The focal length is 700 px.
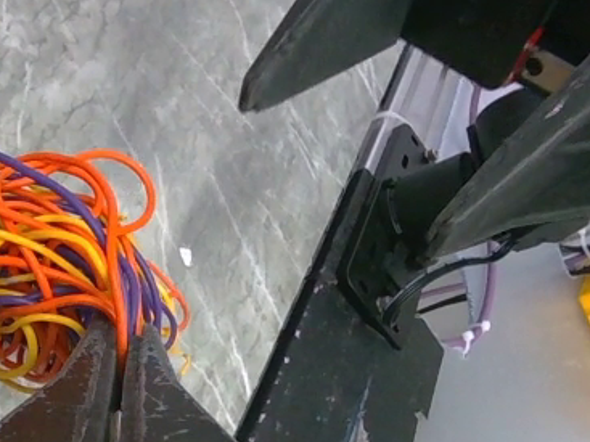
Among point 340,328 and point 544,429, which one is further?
point 544,429

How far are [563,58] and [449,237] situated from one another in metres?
0.09

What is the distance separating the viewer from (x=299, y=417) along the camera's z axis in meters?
0.38

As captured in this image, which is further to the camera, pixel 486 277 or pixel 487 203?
pixel 486 277

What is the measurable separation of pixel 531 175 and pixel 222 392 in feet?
0.68

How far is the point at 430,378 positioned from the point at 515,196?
0.33 meters

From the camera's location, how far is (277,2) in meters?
0.52

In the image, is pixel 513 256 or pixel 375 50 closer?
pixel 375 50

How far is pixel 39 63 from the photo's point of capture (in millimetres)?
317

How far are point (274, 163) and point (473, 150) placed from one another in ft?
0.42

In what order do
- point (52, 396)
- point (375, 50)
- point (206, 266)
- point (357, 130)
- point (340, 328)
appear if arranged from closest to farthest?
1. point (52, 396)
2. point (375, 50)
3. point (206, 266)
4. point (340, 328)
5. point (357, 130)

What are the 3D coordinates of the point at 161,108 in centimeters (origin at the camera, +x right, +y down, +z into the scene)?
(-7.3, -6.1, 37.5)

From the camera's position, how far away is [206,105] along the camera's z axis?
40.7cm

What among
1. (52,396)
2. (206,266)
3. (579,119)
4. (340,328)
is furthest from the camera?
(340,328)

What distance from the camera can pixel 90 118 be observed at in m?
0.33

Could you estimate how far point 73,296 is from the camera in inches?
5.36

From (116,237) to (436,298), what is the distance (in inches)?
16.77

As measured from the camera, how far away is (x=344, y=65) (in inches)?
9.10

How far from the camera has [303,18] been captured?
19.8 cm

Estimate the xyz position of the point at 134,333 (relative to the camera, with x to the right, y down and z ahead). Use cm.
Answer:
(-3.2, 2.2, 13.3)

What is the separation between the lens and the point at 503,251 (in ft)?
1.76

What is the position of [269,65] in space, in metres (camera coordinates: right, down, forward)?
(-0.008, -0.043, 0.197)

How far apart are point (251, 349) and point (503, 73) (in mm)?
193
